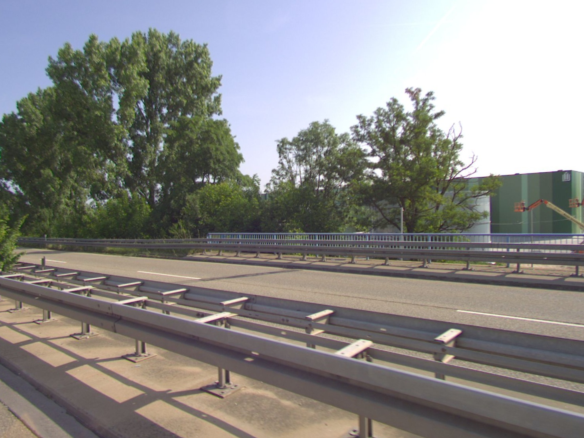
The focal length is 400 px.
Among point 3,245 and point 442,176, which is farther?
point 442,176

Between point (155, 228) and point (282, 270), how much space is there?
718 inches

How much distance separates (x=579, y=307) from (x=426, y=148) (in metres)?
13.8

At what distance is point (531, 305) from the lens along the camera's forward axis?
8.56 m

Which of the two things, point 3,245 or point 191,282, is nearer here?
point 3,245

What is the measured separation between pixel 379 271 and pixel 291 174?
54.7ft

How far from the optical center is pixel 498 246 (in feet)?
39.5

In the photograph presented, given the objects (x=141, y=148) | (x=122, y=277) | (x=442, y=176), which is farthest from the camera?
(x=141, y=148)

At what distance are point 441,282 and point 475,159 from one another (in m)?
13.9

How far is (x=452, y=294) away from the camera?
999 cm

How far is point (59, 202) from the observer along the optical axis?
196ft

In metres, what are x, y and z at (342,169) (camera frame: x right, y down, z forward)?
(2.96, -2.85, 23.73)

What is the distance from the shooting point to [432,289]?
35.2 feet

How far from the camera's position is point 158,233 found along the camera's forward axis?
1216 inches

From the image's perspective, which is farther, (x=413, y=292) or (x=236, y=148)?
(x=236, y=148)

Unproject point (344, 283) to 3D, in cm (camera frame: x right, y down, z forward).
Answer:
(156, 190, 1211)

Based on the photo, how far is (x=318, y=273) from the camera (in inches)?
580

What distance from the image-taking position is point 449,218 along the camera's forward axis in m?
21.3

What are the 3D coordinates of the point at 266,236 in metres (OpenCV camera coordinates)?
(-1.44, 0.94, 22.49)

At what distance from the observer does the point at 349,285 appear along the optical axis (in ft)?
38.1

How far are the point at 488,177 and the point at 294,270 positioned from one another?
1300 cm

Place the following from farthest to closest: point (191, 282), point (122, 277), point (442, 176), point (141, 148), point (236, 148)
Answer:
point (141, 148)
point (236, 148)
point (442, 176)
point (122, 277)
point (191, 282)

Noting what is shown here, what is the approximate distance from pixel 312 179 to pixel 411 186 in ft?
28.8
